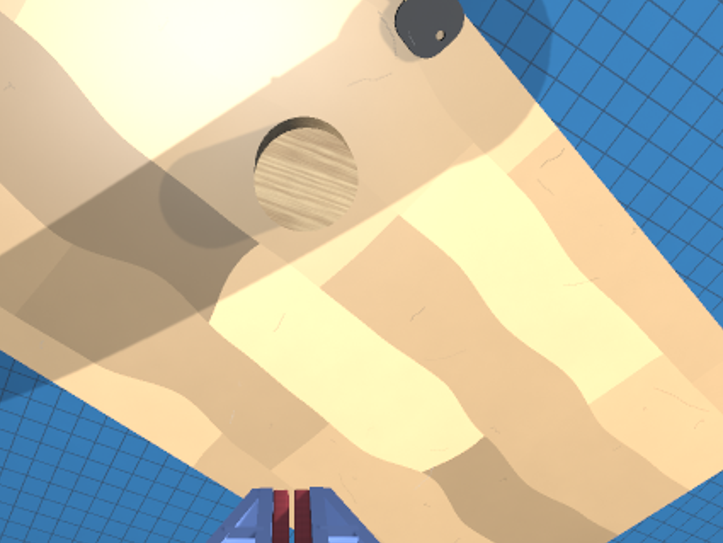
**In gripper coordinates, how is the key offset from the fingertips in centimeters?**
It needs 5.8 centimetres right, 5.7 centimetres up and 23.6 centimetres forward.

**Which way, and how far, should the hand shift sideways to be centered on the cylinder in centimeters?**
For the cylinder: 0.8 centimetres right.

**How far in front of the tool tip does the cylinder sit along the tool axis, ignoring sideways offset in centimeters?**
21.5 centimetres ahead.

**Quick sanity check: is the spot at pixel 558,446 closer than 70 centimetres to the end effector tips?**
yep

